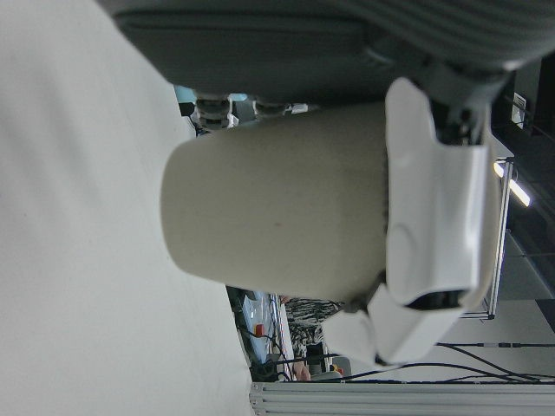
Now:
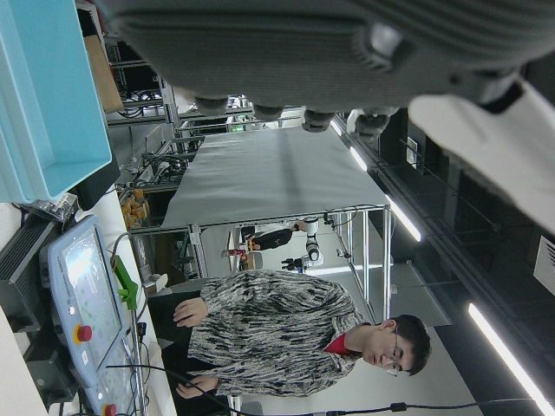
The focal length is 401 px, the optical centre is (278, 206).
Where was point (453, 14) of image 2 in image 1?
on the gripper
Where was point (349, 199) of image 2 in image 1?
hidden
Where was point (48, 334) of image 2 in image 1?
hidden
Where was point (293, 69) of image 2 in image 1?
on the gripper
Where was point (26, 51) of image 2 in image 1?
out of view
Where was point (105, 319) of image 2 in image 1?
hidden
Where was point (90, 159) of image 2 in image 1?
hidden
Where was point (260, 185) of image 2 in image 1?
hidden
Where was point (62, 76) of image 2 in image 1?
out of view
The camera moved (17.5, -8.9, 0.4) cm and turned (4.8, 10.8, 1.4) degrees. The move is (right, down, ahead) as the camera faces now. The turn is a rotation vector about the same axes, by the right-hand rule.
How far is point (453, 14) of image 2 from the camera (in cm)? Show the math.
Same point in image 1: it moves with the camera, so can't triangulate
Estimated depth ≈ 7.6 cm
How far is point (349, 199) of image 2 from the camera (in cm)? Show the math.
Same point in image 1: hidden, so can't triangulate
Estimated depth ≈ 256.9 cm
